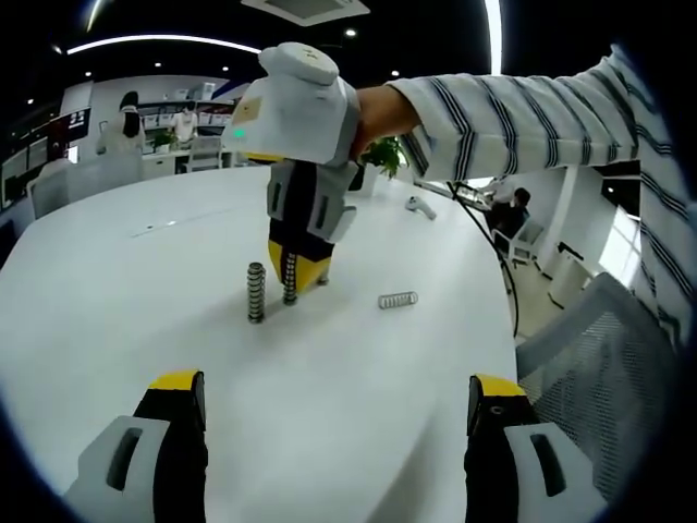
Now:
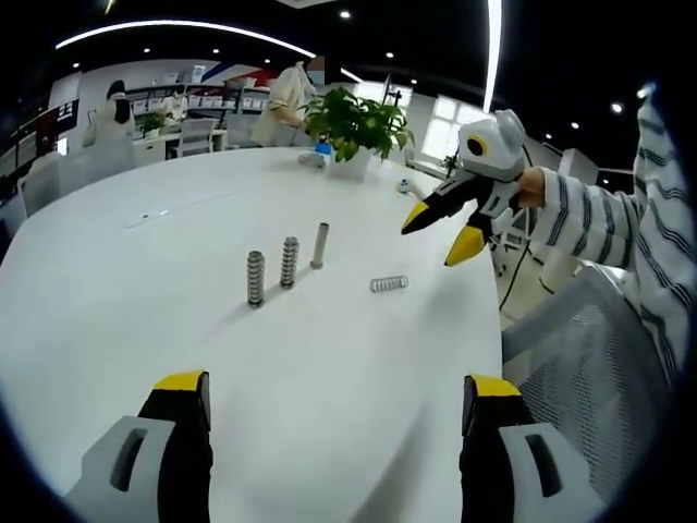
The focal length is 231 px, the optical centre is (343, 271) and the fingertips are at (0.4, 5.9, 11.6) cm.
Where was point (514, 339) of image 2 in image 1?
[528, 354]
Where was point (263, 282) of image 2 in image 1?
[263, 296]
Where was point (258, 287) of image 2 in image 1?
[259, 301]
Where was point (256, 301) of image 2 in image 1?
[256, 315]
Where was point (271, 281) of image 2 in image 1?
[273, 297]
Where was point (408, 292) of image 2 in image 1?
[417, 308]
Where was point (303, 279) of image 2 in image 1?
[307, 295]
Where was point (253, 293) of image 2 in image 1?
[253, 308]
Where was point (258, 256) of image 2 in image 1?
[259, 268]
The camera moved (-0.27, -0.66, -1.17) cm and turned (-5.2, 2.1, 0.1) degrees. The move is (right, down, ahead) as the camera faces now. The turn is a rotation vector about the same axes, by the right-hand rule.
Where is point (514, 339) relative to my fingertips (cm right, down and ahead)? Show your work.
In image 1: (528, 354)
Lens distortion: too large to triangulate
Depth by eye: about 24.4 cm
Right of the camera: about 23.7 cm
Down from the camera: about 9.4 cm
Offset = (right, down, depth) - fingertips = (23.7, 9.4, 24.4) - (0.4, 5.9, 11.6) = (23.3, 3.5, 12.8) cm
Between the fingers? no
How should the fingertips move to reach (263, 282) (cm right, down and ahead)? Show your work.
In image 1: (263, 296)
Lens distortion: small
Without the rotation = (263, 296) rotated by (5.2, -2.1, -0.1) degrees = (254, 275)
Parallax in x = 254 - 263 = -9 px, too small to triangulate
Depth by eye: about 20.7 cm
Right of the camera: about -7.5 cm
Down from the camera: about 1.1 cm
Offset = (right, down, depth) - fingertips = (-7.5, 1.1, 20.7) - (0.4, 5.9, 11.6) = (-7.9, -4.8, 9.1) cm
Between the fingers? no
